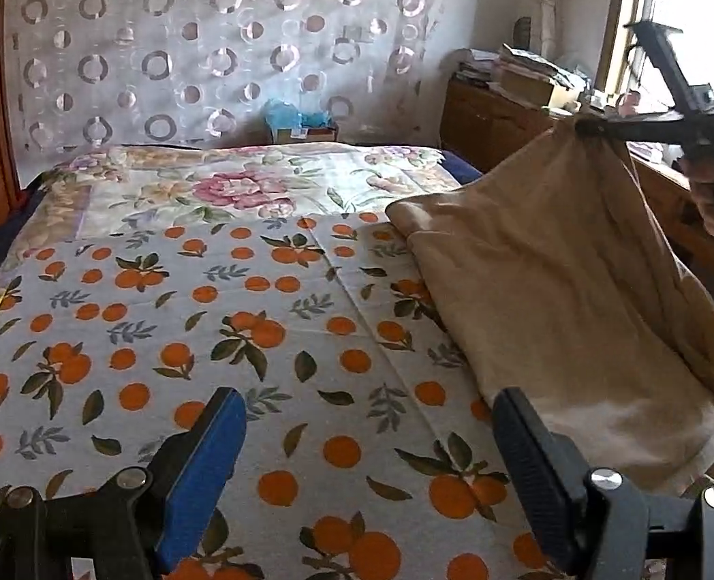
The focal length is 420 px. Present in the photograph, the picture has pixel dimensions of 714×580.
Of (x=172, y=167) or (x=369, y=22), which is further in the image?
(x=369, y=22)

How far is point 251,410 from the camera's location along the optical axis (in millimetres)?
221

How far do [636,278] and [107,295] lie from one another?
432 mm

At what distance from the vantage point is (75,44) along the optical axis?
1.333m

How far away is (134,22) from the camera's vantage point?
4.584ft

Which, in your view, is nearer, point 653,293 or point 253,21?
point 653,293

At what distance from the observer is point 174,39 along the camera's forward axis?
1.522 metres

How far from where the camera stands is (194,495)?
0.258 ft

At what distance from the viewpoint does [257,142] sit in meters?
1.960

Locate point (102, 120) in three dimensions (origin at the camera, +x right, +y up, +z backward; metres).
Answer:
(-1.200, 0.791, -1.599)

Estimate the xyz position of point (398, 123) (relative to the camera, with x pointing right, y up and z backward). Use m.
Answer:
(0.221, 0.891, -2.127)

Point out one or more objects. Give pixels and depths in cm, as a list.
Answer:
- bed [242,323]: 27.8 cm
- beige garment [555,281]: 32.3 cm

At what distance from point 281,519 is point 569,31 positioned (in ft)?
7.646

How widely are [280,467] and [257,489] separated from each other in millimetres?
17

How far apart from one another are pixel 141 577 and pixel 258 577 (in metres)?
0.124

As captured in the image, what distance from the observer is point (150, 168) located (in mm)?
1122

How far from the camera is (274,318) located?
0.940ft

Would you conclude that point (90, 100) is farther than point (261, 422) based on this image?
Yes
